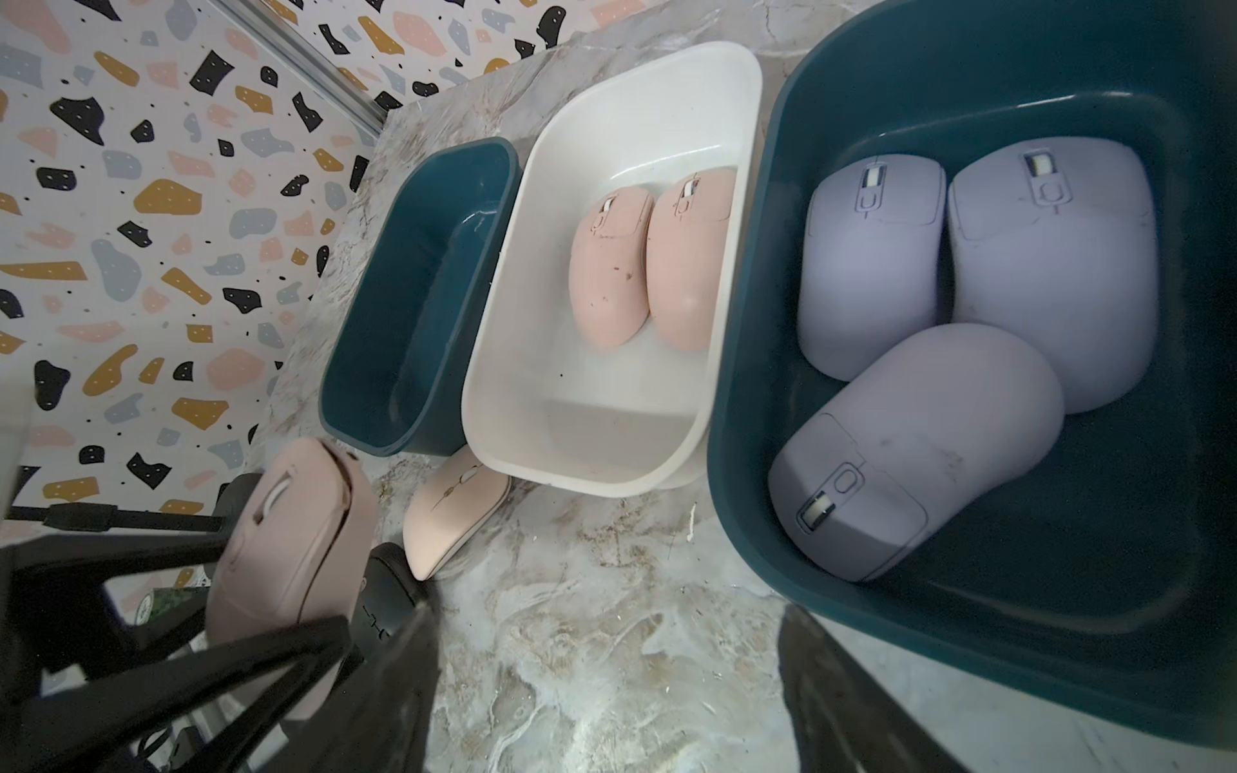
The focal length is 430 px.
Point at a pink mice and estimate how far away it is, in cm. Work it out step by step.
Position in the image: (689, 221)
Opposite edges: (670, 344), (697, 172)
Apparent size = sqrt((697 - 670)^2 + (344 - 172)^2) = 174 px
Real size: about 10.0 cm
Depth = focal length * real size / apparent size = 430 * 10.0 / 174 = 24.7 cm
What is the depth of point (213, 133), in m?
0.556
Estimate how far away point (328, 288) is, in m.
0.584
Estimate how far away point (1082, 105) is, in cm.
19.2
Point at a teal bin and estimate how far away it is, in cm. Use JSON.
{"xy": [1071, 591], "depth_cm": 15.4}
